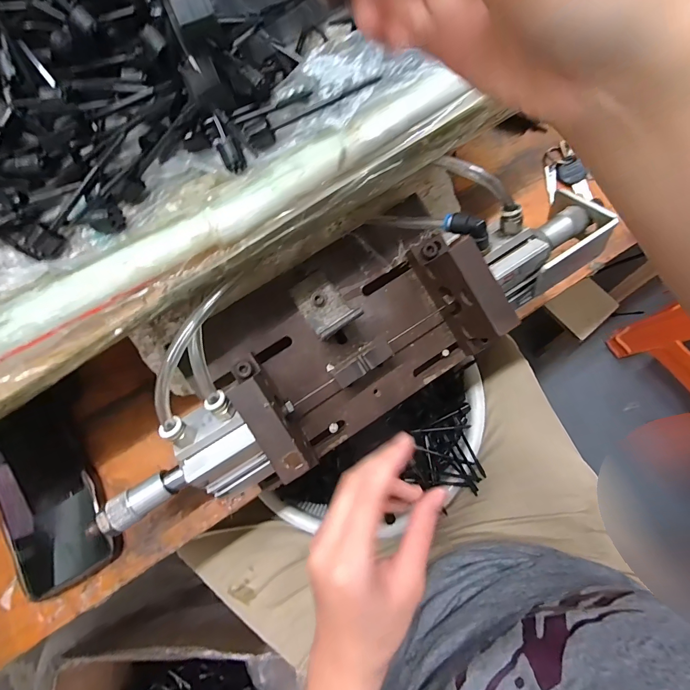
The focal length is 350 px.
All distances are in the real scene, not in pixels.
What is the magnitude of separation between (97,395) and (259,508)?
9.94 inches

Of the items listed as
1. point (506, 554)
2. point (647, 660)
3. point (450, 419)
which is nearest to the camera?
point (647, 660)

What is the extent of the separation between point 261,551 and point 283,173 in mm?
433

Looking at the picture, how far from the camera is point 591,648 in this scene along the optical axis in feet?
0.63

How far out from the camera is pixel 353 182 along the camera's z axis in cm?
22.2

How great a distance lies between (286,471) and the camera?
22.7cm

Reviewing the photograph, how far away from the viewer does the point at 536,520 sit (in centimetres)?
41.2

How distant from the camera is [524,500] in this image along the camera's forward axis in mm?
429

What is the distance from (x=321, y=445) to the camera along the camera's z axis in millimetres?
298

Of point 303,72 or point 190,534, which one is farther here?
point 190,534

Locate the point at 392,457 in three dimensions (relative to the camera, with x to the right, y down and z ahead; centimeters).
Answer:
(3.0, 7.1, 22.1)

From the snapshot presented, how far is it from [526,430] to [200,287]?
1.489 feet

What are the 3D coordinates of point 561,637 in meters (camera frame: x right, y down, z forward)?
(0.126, 0.170, 0.205)

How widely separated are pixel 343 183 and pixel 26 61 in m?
0.21

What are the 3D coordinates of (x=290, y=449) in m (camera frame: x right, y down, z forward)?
(-0.035, 0.067, 0.227)

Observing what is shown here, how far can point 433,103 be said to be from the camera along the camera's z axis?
21.8 centimetres

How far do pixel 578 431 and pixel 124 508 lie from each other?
3.359 ft

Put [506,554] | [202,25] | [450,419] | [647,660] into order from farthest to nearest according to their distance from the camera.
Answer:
[450,419]
[506,554]
[202,25]
[647,660]

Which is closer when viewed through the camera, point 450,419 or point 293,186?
point 293,186

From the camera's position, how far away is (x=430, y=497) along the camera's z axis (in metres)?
0.22

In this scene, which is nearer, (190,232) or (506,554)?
(190,232)

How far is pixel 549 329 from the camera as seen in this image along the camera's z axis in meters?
1.00

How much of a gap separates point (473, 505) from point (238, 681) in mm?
705
